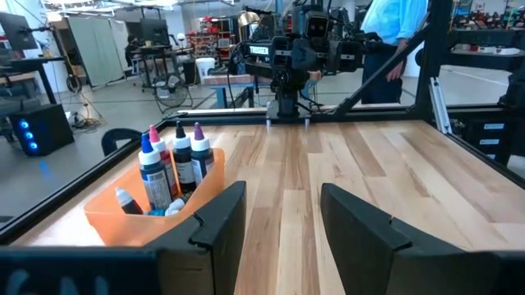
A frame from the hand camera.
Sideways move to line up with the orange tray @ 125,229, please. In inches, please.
Left: 6.7 in.
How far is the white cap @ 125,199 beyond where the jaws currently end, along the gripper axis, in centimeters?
20.1 cm.
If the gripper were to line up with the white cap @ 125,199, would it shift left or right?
Left.
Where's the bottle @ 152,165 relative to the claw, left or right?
Left.
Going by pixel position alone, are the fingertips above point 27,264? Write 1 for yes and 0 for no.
1.
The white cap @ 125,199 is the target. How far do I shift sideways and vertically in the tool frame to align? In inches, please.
Left: 7.5 in, then down: 4.8 in.
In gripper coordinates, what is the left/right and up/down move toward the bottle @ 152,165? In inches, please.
Left: 6.6 in, then down: 3.6 in.
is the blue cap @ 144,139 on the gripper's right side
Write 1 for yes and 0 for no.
0
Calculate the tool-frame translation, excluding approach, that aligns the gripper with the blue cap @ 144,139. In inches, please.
Left: 6.9 in, then down: 2.2 in.
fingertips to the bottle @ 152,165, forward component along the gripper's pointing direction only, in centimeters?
24.2 cm.
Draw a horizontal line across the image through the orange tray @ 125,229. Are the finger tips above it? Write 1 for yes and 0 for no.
1.
